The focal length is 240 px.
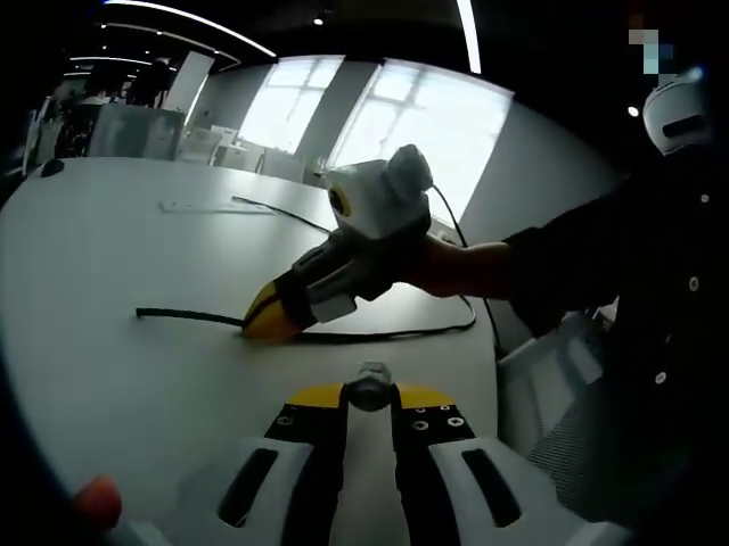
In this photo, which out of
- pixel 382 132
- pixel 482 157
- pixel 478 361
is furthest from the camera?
pixel 382 132

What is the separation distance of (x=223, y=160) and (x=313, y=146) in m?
1.33

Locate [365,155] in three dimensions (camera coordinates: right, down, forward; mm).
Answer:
(-42, -1492, 2747)

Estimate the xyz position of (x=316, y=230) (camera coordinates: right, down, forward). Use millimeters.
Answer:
(-130, -111, 583)

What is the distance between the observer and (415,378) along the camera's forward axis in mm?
242

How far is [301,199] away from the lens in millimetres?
891

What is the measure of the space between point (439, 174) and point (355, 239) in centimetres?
253.1

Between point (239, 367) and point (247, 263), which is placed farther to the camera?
point (247, 263)

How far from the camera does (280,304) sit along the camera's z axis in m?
0.18

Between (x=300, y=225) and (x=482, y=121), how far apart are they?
257.1 centimetres

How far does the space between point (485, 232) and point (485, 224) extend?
0.08m

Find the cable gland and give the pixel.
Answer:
(367, 386)

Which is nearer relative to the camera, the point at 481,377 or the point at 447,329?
the point at 481,377

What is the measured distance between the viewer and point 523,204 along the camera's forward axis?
1.97 m

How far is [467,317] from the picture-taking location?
0.49m

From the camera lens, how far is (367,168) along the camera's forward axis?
165mm

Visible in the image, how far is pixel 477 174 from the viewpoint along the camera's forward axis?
7.115 feet

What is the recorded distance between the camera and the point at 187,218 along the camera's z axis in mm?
320
